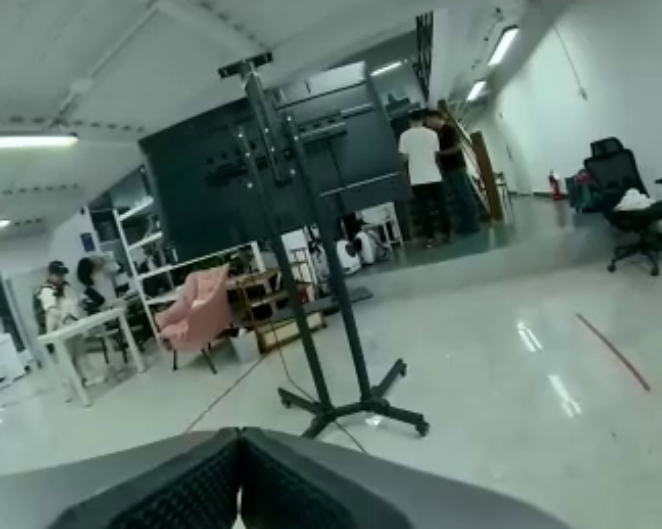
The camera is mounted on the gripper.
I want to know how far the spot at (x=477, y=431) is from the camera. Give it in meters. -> 1.2 meters.
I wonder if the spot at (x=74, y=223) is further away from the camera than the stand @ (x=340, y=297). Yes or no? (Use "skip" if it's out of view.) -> Yes.
